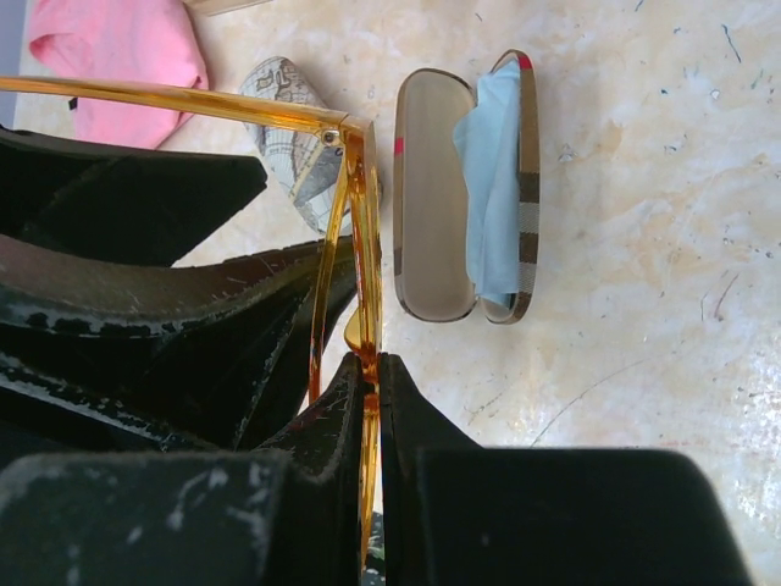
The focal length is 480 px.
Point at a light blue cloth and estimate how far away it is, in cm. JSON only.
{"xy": [486, 133], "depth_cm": 30.8}
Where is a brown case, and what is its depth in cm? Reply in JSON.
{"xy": [435, 289], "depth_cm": 30.1}
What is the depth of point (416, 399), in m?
0.10
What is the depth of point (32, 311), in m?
0.06
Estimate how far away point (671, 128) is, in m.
0.27
